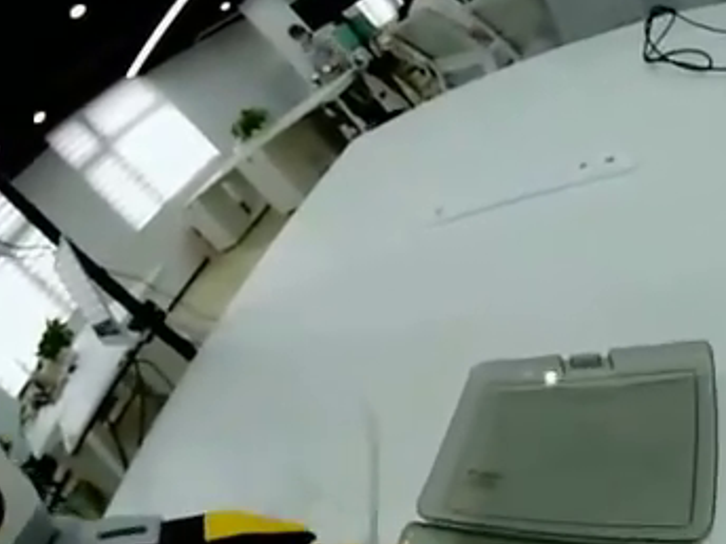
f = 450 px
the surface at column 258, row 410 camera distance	50.1 centimeters
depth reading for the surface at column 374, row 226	67.8 centimeters
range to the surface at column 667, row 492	15.4 centimeters
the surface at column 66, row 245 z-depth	71.7 centimeters
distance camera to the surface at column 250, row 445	45.3 centimeters
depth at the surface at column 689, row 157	34.9 centimeters
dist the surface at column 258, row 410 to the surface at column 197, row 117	549.9 centimeters
